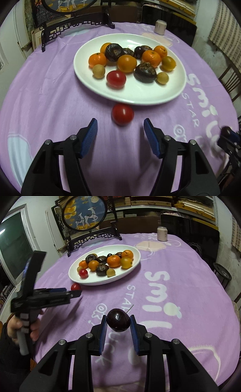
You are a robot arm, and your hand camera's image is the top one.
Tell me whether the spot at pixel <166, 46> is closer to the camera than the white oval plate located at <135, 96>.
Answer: No.
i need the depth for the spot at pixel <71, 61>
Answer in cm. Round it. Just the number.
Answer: 21
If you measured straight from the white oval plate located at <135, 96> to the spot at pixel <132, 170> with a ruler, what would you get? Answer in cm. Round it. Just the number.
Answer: 12
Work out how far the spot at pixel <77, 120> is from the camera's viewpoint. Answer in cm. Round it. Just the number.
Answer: 13
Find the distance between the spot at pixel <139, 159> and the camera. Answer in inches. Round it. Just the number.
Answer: 4
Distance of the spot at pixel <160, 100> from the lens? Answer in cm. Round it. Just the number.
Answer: 12
